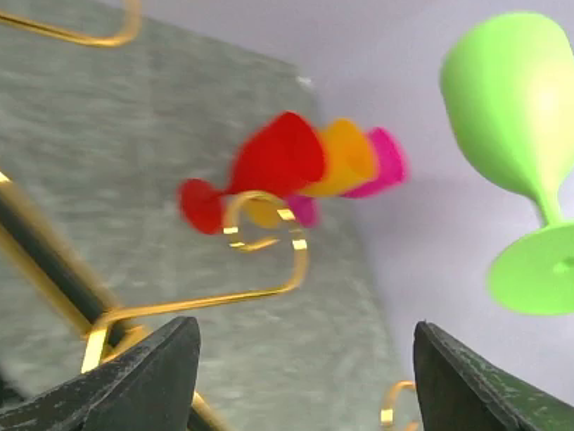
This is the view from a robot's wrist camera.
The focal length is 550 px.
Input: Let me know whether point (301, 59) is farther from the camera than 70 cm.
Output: Yes
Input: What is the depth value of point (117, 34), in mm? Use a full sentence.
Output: Relative to the camera, point (117, 34) sits at a depth of 696 mm.
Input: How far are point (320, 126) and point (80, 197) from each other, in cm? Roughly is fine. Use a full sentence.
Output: As the crow flies, point (320, 126) to point (80, 197) is 52 cm.
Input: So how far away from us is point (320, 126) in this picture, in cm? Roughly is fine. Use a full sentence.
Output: Along the camera's viewing axis, point (320, 126) is 99 cm out.
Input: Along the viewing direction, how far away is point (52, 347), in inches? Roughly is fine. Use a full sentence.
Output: Relative to the camera, point (52, 347) sits at a depth of 19 in.
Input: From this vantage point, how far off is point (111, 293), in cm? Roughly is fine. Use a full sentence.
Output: The camera is separated from point (111, 293) by 54 cm.
